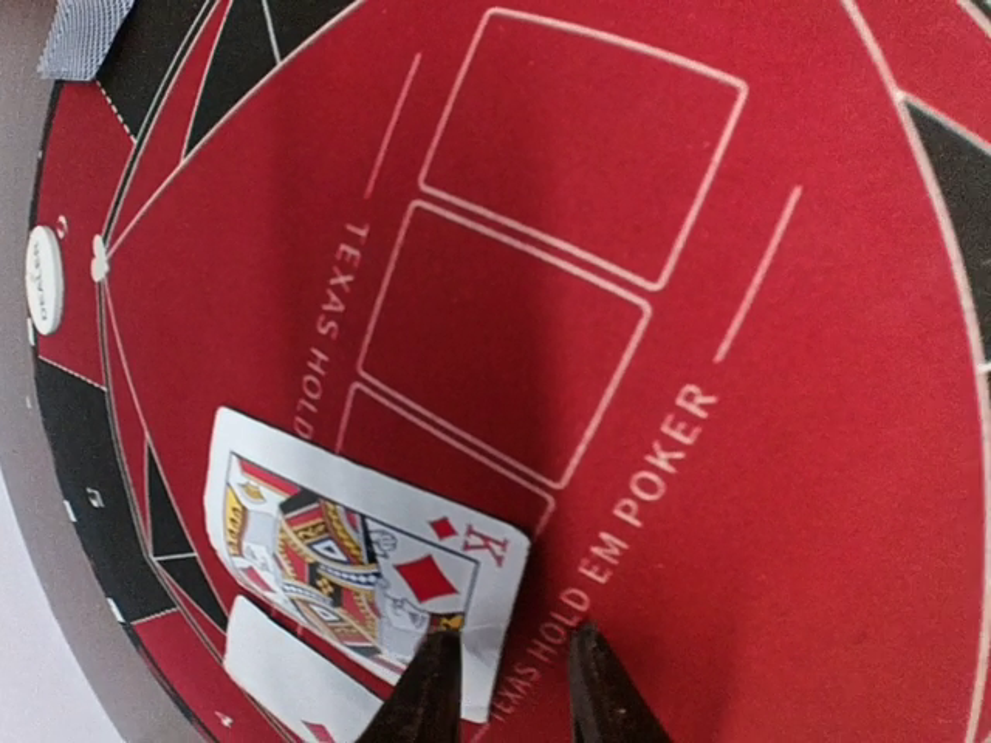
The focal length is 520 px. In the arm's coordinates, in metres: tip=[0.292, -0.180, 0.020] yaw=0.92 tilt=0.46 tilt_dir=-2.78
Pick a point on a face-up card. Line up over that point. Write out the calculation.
Face-up card: pixel (294, 681)
Spot straight below the gripper: (526, 637)
Offset right in the image ≈ -0.077 m
Offset up in the image ≈ -0.046 m
Image right, in the arm's axes = (cos(yaw), sin(yaw)) = (cos(0.92), sin(0.92)) = (0.606, 0.796)
Image up, in the arm's axes = (-sin(yaw), cos(yaw)) = (-0.796, 0.606)
Move = offset right * image right + offset up * image up = -0.077 * (0.606, 0.796) + (-0.046) * (-0.796, 0.606) = (-0.010, -0.089) m
Target = tip + move = (0.292, -0.180) + (-0.010, -0.089) = (0.282, -0.269) m
Distance to move = sqrt((-0.010)^2 + (-0.089)^2) = 0.090 m
Lined up before moving (within 0.02 m)? 0.090 >= 0.02, so no
